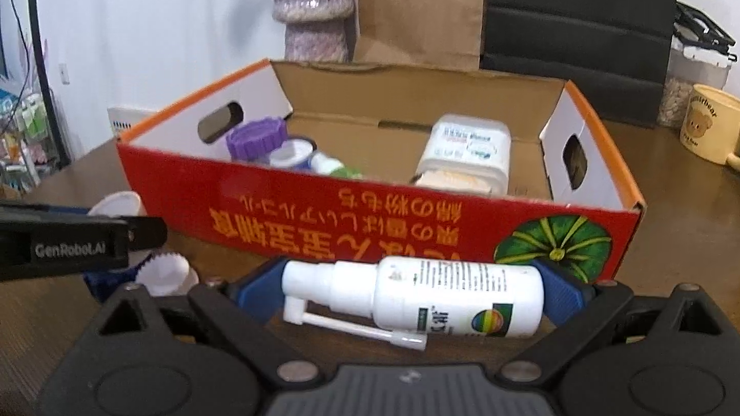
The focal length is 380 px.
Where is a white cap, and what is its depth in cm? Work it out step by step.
Position in the image: (343, 286)
Edges: (326, 306), (331, 263)
Apparent span = sqrt((331 - 326)^2 + (306 - 263)^2) = 43 px
Actual span ≈ 1.5 cm
Distance from the camera = focal length * actual span / apparent span = 380 * 1.5 / 43 = 13.3 cm
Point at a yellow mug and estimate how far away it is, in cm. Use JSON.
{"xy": [718, 124], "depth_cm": 35.7}
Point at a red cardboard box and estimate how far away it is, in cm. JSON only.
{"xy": [379, 103], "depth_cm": 41.4}
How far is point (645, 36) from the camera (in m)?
0.416
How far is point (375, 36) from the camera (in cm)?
59.3
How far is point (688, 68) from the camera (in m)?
0.421
